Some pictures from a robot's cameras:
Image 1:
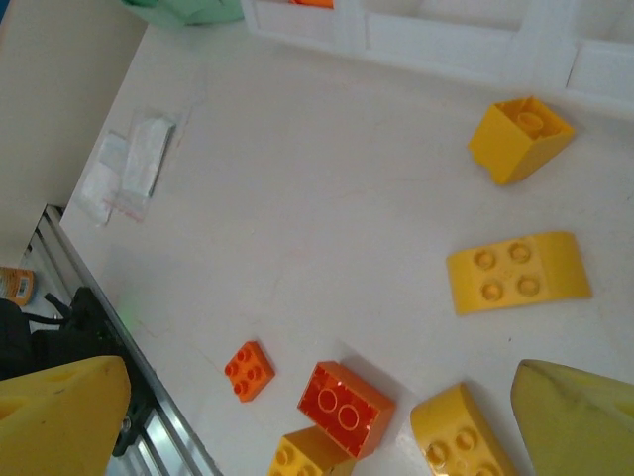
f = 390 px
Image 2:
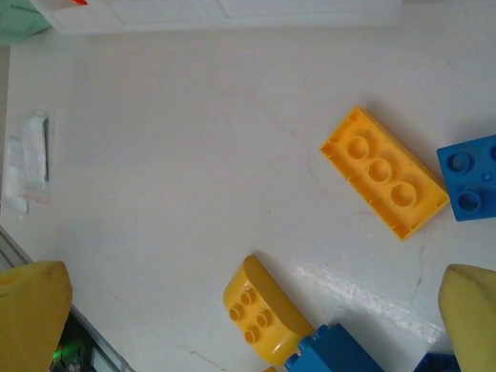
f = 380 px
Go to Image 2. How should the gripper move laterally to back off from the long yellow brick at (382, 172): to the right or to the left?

Left

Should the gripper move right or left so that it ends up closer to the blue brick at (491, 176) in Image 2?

Right

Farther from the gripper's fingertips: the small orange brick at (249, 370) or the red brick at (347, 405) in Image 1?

The small orange brick

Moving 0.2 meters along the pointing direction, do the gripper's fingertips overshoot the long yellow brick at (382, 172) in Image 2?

Yes

